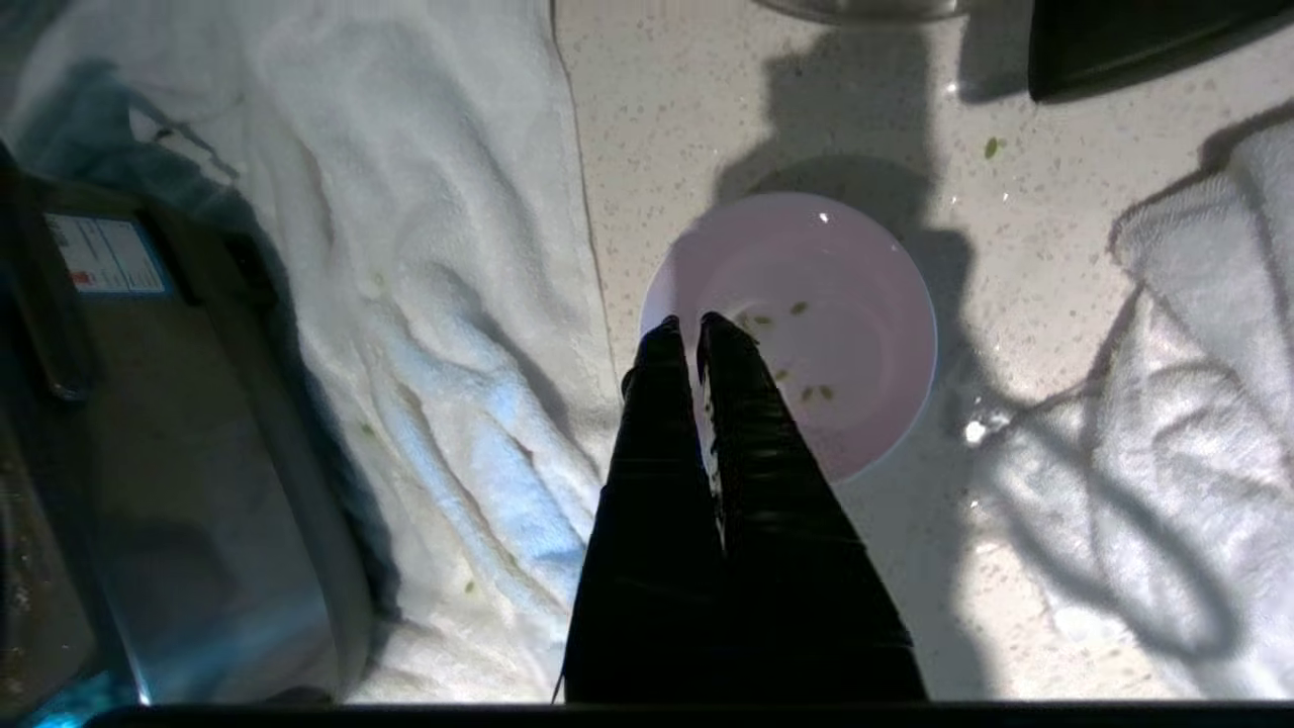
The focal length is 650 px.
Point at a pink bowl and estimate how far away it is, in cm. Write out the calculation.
Location: (789, 264)
Edges: (678, 239), (926, 398)
Apparent span = √((926 - 678)² + (398 - 239)²) = 295 px
Real span ≈ 11.9 cm
Distance = focal length · real span / apparent span = 650 · 11.9 / 295 = 26.2 cm
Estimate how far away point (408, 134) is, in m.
0.33
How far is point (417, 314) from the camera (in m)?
0.34
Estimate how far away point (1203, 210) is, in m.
0.21
